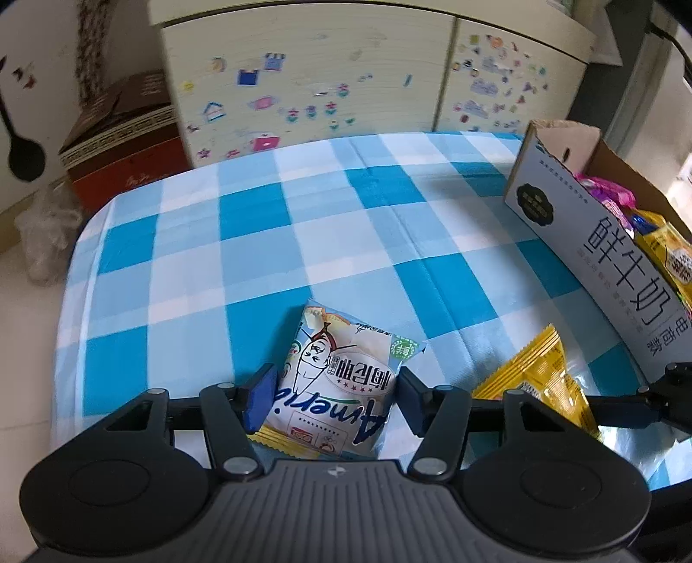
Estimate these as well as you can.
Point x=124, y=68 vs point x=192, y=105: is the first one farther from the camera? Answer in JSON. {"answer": true}
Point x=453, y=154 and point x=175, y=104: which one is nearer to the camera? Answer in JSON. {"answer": "point x=175, y=104"}
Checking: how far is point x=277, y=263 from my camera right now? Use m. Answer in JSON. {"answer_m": 0.210}
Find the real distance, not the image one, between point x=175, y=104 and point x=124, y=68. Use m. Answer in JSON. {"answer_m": 0.493}
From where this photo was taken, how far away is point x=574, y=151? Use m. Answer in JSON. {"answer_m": 0.252}
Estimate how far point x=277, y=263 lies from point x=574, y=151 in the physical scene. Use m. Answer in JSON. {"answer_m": 0.331}
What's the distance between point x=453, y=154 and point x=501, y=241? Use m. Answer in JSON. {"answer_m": 0.126}
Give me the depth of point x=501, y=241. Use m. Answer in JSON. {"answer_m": 0.230}
